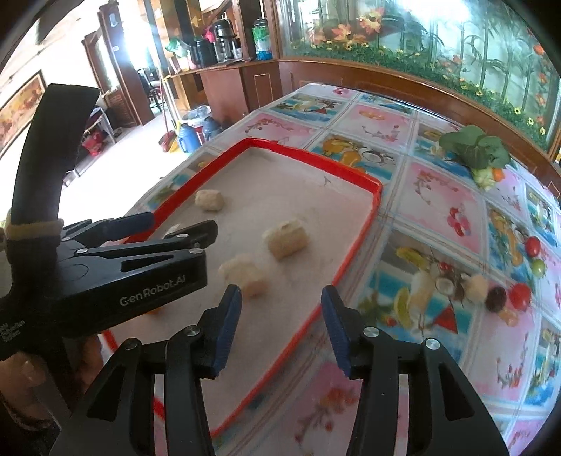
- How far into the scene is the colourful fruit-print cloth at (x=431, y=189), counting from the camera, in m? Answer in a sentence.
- Along the camera's viewing axis, the colourful fruit-print cloth at (x=431, y=189) is 0.234 meters out.
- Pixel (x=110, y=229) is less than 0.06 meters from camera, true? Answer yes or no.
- no
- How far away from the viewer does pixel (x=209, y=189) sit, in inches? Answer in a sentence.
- Looking through the camera, pixel (x=209, y=189) is about 10.2 inches away.
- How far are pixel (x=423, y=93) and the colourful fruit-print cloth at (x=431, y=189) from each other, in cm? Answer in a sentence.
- As the crow flies, pixel (x=423, y=93) to the colourful fruit-print cloth at (x=431, y=189) is 95.9 centimeters.
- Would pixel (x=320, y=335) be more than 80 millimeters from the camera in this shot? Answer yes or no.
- yes
